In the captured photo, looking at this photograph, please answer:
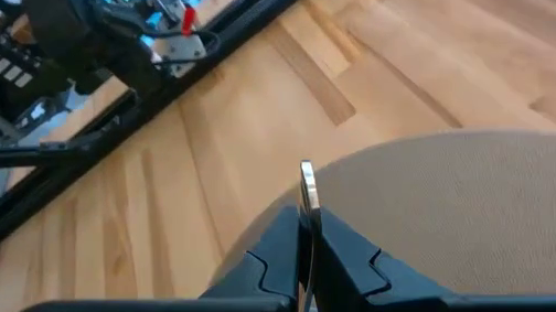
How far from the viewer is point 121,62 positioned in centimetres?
42.2

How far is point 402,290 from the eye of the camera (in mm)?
60

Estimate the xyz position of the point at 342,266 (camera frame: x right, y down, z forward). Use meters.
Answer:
(0.013, 0.022, 0.071)

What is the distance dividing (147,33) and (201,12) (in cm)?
14.4

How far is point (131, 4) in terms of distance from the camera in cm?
42.8

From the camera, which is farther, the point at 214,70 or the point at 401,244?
the point at 214,70

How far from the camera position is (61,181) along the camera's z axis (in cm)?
49.4

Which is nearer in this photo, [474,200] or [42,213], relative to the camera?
[474,200]

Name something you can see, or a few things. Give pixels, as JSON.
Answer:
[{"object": "thin metal utensil", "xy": [307, 189]}]

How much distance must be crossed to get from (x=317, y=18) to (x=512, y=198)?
0.278m

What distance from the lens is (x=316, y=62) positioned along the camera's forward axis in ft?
1.206

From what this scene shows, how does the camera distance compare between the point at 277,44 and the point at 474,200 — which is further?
the point at 277,44

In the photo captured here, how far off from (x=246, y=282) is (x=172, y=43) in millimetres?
444

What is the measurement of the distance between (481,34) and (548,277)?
0.616 ft

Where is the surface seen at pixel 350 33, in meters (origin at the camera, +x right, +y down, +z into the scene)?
(0.073, -0.123, 0.364)

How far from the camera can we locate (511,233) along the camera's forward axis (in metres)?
0.207

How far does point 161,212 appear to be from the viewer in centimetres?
37.3

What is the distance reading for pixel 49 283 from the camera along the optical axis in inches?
16.17
